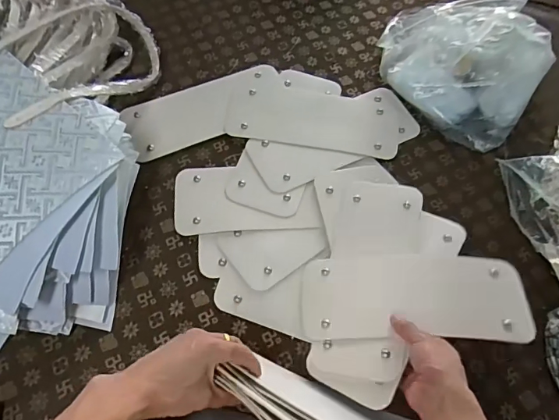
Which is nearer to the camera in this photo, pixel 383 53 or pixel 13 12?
pixel 13 12

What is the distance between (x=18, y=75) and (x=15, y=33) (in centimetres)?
9.3

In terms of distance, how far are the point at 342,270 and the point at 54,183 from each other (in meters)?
0.405

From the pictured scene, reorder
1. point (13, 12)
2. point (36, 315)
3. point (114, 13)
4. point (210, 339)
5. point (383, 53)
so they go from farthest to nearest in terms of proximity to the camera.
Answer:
point (383, 53)
point (114, 13)
point (13, 12)
point (36, 315)
point (210, 339)

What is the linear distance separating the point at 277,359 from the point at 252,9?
67.5 cm

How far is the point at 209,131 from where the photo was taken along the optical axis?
0.767 meters

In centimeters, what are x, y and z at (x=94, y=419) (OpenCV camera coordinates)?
(-15.8, 17.9, 38.1)

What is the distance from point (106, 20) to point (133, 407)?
24.98 inches

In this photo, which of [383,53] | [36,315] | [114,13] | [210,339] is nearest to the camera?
[210,339]

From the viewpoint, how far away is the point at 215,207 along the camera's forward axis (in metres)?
0.701

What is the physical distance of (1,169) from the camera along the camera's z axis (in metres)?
0.570

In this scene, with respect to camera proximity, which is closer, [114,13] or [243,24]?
[114,13]

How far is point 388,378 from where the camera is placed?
1.789ft

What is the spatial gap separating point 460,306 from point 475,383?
0.115 meters

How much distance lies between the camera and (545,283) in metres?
0.661

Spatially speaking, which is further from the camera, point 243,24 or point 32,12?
point 243,24

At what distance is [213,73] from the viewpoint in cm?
82.9

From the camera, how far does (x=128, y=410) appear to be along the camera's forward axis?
0.401 meters

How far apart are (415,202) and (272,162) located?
0.776ft

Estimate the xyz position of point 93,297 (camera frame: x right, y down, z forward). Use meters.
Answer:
(-0.252, 0.119, 0.604)

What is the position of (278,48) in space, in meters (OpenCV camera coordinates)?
(-0.001, -0.312, 0.858)

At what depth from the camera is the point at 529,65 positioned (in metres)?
0.755

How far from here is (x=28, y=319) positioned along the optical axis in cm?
58.0
